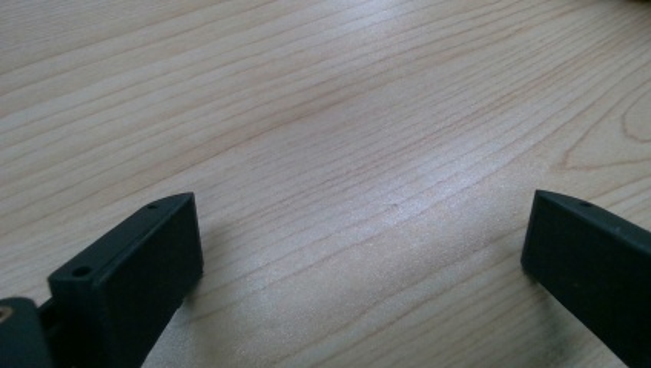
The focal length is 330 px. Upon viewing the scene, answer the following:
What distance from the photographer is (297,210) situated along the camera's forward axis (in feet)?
0.342

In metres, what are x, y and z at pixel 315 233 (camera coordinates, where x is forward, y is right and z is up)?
(0.101, -0.003, -0.015)

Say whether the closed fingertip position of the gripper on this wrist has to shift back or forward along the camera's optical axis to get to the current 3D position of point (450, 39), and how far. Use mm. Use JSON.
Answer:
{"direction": "forward", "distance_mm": 23}

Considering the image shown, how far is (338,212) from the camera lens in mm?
104

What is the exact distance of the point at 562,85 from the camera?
0.125m

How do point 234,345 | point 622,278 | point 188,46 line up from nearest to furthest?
point 622,278 → point 234,345 → point 188,46

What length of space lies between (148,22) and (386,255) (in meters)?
0.138

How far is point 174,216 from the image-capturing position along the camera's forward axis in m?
0.074

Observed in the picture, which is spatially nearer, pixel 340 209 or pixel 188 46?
pixel 340 209

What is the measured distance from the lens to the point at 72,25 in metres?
0.142

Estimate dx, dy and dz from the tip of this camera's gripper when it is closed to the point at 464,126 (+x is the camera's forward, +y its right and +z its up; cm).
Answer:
(0.4, 3.9, 2.8)

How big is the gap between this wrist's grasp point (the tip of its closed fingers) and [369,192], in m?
0.009

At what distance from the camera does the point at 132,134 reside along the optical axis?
11.7 cm

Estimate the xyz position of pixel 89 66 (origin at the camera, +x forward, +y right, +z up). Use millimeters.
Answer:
(131, -94, 47)

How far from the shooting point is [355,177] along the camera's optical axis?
0.109 meters

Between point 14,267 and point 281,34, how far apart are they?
0.120 metres

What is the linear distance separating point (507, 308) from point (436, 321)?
0.020 metres

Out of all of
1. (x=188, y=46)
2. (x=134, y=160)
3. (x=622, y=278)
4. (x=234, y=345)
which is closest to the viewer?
(x=622, y=278)

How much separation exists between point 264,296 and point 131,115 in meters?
0.083

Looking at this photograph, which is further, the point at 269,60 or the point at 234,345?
the point at 269,60

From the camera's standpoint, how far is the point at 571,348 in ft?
0.286

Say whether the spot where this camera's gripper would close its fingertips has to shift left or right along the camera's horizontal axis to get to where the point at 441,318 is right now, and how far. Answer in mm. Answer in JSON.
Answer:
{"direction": "right", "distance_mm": 22}

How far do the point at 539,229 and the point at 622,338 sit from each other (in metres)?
0.025

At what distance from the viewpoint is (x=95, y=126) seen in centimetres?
11.9

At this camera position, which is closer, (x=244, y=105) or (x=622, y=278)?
(x=622, y=278)

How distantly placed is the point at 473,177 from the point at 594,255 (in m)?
0.047

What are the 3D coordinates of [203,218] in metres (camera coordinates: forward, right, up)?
(0.103, -0.038, -0.011)
